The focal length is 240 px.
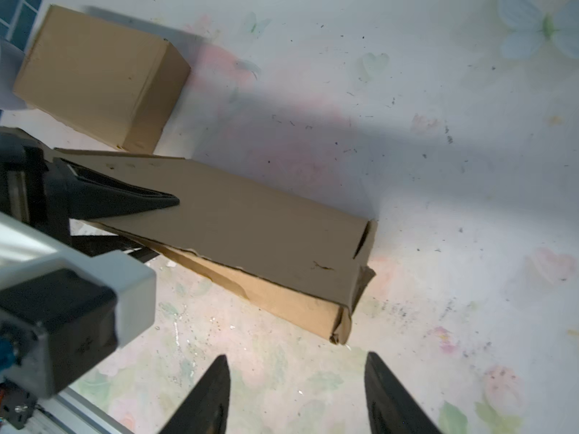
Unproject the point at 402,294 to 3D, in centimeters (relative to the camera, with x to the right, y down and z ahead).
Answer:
(13.1, 8.4, 27.8)

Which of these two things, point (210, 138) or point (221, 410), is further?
point (210, 138)

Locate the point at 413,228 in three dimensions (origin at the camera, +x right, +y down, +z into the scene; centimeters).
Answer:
(14.6, 1.4, 28.7)

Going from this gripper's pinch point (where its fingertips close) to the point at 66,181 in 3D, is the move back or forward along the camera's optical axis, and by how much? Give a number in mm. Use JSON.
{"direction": "forward", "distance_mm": 46}

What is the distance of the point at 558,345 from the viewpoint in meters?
0.23

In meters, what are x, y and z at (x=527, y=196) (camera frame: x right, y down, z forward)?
(0.259, -0.021, 0.263)

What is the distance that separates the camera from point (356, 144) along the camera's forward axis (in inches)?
12.63

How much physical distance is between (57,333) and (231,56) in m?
0.42

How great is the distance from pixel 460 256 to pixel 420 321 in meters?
0.08

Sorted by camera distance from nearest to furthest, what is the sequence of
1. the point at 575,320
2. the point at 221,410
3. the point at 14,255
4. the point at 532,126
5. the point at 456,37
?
the point at 221,410 < the point at 14,255 < the point at 575,320 < the point at 532,126 < the point at 456,37

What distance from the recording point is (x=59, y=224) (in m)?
0.14

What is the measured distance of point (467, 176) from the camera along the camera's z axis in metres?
0.28

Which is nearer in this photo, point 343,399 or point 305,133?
point 343,399

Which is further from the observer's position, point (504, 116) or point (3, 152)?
point (504, 116)

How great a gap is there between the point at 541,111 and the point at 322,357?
0.36 metres

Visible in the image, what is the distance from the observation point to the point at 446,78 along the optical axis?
0.30 metres

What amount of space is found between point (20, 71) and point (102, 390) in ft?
1.70

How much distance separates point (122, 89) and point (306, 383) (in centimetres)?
45.8

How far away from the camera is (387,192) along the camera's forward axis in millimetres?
301

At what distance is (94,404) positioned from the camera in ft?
1.19

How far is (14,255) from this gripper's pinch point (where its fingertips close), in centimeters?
13.5

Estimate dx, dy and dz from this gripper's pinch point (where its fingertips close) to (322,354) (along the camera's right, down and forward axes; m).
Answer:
(0.040, 0.102, 0.198)

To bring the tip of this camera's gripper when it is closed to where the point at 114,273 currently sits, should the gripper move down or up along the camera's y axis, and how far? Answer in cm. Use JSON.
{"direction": "up", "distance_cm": 3.1}

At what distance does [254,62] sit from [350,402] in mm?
451

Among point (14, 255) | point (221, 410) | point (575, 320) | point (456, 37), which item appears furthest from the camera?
point (456, 37)

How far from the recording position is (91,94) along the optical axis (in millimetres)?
387

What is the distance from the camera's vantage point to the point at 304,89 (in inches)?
13.92
